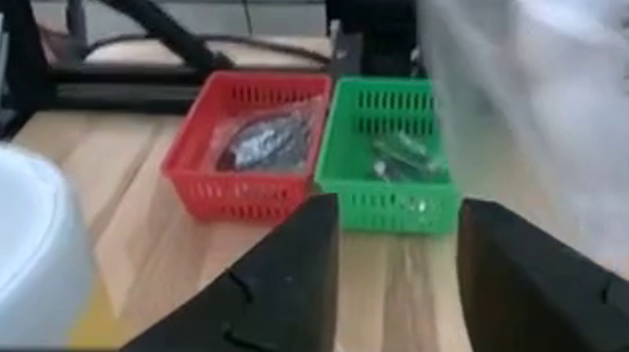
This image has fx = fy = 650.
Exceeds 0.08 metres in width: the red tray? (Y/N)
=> Y
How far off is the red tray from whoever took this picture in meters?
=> 0.489
